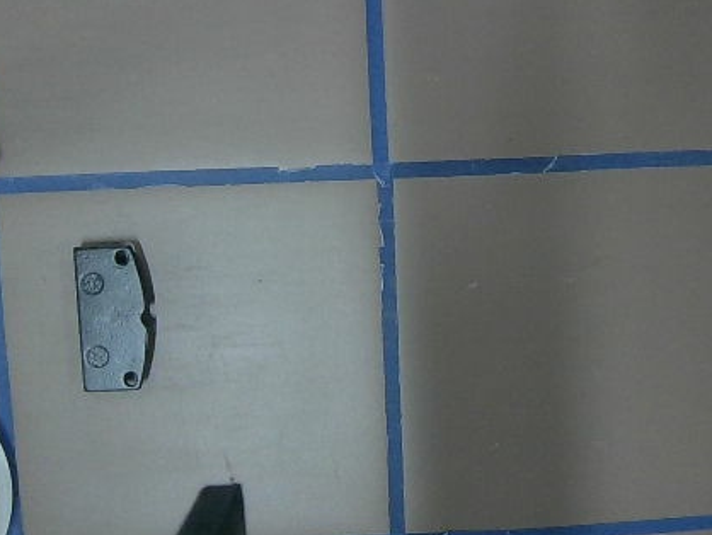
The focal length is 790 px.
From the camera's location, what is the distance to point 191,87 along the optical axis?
47.6cm

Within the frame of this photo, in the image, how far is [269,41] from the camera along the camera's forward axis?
46.9cm

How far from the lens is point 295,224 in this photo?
0.49 meters

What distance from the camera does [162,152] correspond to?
1.585ft

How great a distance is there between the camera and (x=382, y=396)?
0.51 meters

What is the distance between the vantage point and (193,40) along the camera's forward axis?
47.1 cm

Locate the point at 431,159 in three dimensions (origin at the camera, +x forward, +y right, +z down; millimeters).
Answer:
(478, 46, -66)

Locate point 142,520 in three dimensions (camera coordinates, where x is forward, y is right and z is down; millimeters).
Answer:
(525, -135, 160)

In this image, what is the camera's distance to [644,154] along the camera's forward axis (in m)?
0.47

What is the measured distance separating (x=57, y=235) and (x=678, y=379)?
0.40 meters

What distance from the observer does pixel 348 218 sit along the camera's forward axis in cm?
48.6

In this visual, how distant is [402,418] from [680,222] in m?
0.21

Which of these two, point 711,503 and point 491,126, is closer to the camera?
point 491,126

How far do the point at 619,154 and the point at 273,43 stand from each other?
8.69 inches

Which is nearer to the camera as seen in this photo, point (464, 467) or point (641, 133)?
point (641, 133)

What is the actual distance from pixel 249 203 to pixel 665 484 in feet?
1.05

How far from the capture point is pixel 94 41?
1.553 ft

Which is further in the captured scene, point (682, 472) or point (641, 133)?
point (682, 472)

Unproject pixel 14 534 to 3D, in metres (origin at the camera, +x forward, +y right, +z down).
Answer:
(0.529, -0.215, 0.167)

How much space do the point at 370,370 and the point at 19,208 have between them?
0.23m

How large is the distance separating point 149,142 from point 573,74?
0.26m
